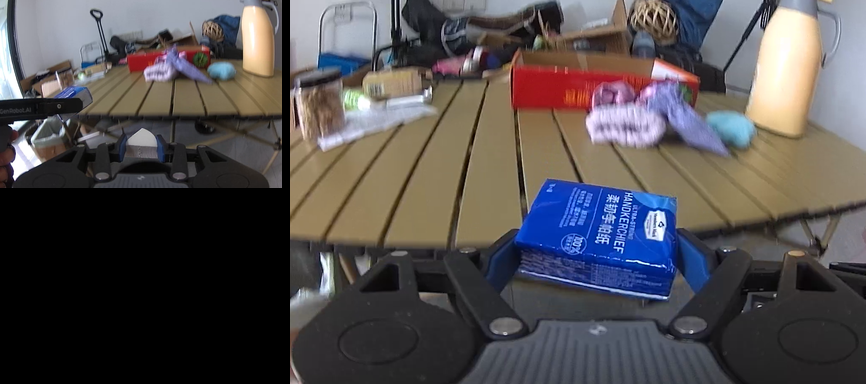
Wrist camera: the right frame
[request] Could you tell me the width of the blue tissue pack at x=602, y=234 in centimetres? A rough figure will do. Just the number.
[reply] 7
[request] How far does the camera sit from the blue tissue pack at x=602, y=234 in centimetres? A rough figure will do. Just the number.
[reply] 13
